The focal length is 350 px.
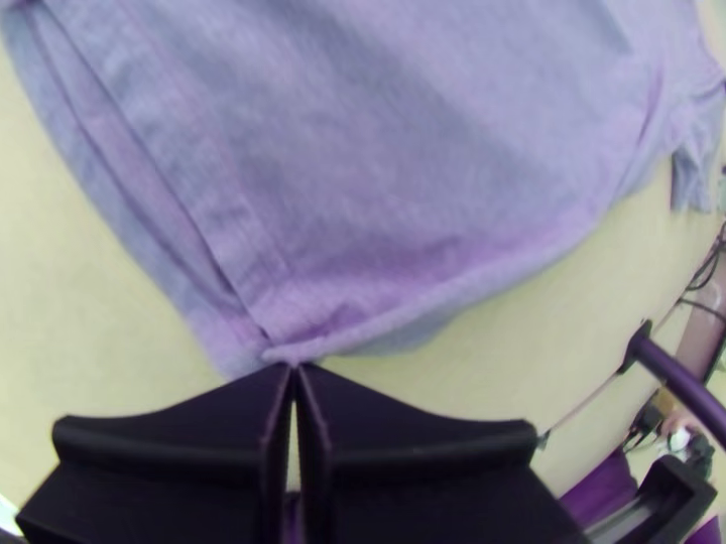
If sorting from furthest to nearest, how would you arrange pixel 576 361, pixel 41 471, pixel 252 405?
pixel 576 361 → pixel 41 471 → pixel 252 405

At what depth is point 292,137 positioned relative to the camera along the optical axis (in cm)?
10.6

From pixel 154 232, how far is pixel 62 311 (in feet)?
0.201

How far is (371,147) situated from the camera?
11.6cm

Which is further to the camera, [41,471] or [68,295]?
[41,471]

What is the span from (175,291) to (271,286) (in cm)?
3.6

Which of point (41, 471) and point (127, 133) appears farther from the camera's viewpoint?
point (41, 471)

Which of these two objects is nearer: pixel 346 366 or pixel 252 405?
pixel 252 405

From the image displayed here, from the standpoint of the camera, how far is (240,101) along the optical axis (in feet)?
0.318

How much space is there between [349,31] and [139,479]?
0.421ft

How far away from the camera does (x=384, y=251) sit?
0.131 m

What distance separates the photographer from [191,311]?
118 mm

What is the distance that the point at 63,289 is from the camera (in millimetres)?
102

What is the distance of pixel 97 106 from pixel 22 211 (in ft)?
0.178

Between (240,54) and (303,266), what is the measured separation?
0.077m

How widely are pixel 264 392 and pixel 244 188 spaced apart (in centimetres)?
6.9

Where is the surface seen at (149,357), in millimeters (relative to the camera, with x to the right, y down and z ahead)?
(-90, 37, 126)

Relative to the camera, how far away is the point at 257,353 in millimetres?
125

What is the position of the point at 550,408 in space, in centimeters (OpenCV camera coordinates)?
(16.4, 11.0, 24.8)

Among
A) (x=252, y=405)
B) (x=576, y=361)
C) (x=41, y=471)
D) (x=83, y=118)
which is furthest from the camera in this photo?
(x=576, y=361)

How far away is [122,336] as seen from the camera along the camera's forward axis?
0.118 m

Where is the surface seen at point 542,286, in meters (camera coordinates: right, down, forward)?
(0.105, 0.008, 0.182)

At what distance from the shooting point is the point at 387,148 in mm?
117
